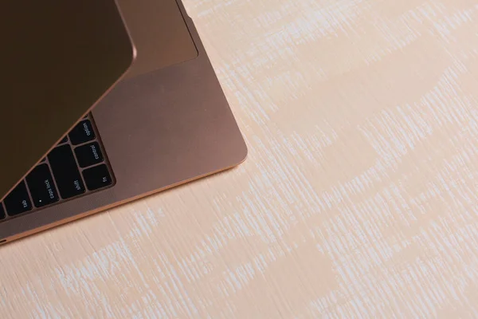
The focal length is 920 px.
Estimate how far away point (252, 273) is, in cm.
70.1
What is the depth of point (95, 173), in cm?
68.9
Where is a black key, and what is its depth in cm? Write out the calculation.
Position in the image: (65, 171)
Edge pixels: (58, 146), (73, 195)
Apparent size = √((73 - 58)² + (195 - 146)²) = 51 px
True size ≈ 3.8 cm
Depth = focal length × true size / apparent size = 920 × 3.8 / 51 = 68.5 cm
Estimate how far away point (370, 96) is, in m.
0.766
